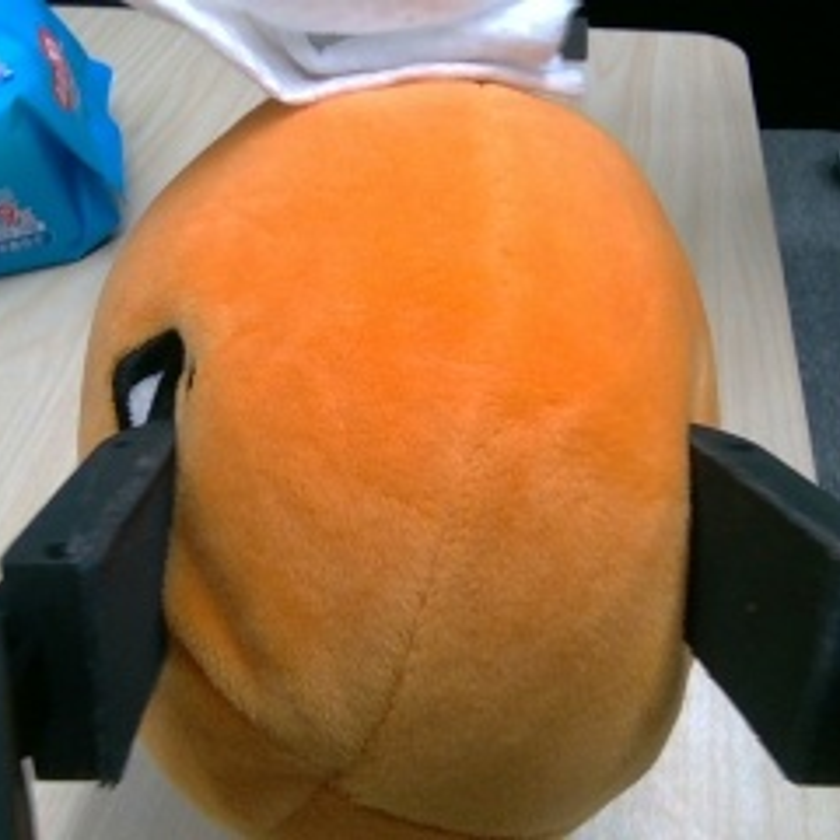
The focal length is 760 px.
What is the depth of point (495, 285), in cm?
8.0
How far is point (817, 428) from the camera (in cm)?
103.1
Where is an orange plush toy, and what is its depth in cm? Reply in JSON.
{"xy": [400, 295], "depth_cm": 8.1}
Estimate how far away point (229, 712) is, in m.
0.08
